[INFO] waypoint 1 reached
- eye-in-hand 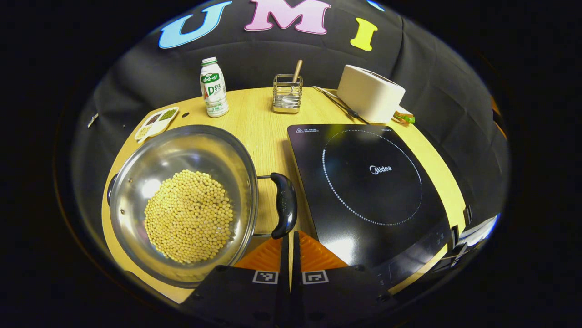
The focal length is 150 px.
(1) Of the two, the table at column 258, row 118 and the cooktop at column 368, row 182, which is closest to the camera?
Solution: The cooktop
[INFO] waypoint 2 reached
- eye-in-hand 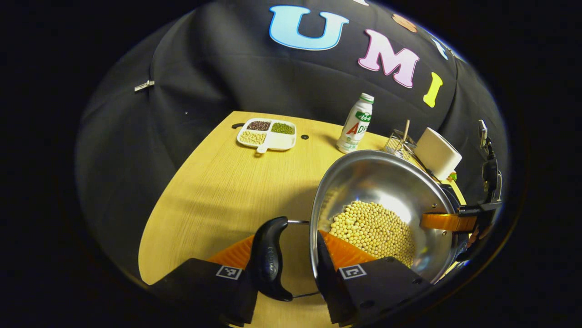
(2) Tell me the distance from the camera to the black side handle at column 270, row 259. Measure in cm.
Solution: 7.8 centimetres
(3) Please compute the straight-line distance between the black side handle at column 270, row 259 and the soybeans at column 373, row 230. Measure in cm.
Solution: 17.0 centimetres
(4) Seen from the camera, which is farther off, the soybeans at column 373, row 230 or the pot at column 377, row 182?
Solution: The pot
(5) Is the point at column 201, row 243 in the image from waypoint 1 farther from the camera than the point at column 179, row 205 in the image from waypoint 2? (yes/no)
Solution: No
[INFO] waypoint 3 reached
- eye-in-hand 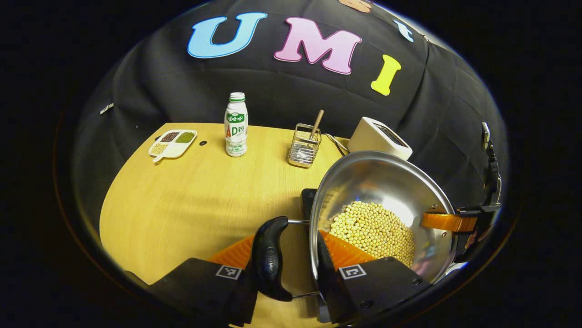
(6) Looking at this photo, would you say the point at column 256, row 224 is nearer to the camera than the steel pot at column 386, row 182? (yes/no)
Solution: No
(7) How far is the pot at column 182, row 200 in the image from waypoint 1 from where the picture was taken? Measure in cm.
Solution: 18.9 centimetres
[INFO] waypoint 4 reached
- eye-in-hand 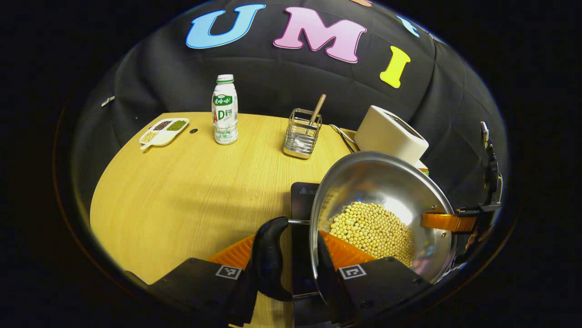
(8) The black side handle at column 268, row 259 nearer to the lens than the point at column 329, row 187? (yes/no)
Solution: Yes
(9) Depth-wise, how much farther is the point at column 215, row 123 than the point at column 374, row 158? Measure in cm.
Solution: 10.9 centimetres
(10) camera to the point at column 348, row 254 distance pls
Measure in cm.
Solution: 8.3 centimetres
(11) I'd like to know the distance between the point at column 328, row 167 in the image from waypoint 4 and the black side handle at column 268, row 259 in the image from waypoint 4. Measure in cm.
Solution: 30.1 centimetres
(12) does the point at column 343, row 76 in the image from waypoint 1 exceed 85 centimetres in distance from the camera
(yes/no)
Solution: No
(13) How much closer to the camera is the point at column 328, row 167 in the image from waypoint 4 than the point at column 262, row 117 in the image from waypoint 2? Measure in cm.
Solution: 15.4 centimetres
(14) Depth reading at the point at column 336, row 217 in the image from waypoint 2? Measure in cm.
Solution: 18.6 centimetres
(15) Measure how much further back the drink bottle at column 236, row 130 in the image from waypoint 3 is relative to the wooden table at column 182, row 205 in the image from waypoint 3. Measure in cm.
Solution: 9.9 centimetres
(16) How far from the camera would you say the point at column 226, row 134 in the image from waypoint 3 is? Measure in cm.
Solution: 35.8 centimetres
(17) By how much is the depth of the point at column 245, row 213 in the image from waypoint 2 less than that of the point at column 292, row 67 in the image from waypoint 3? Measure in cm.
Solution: 26.0 centimetres
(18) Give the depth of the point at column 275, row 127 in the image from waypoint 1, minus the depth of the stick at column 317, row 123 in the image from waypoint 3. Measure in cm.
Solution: -9.3 centimetres
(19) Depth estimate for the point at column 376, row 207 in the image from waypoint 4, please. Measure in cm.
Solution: 20.8 centimetres
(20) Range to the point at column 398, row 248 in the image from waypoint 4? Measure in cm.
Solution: 14.4 centimetres
